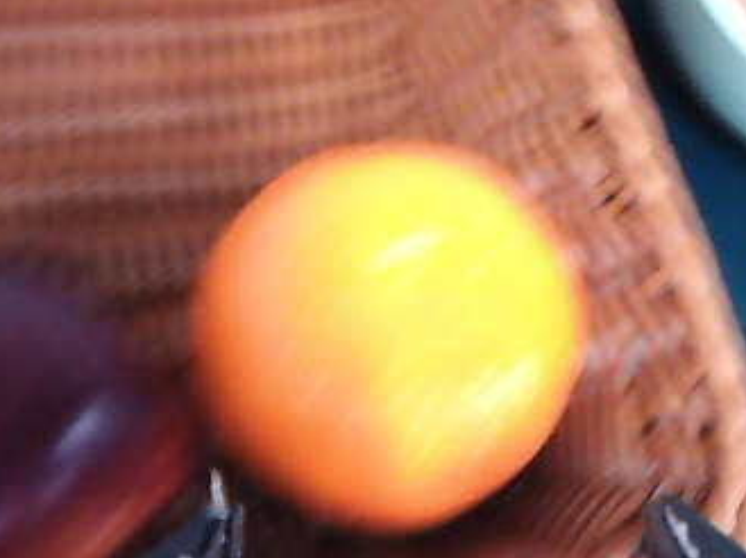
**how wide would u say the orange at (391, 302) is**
Something like 0.075 m.

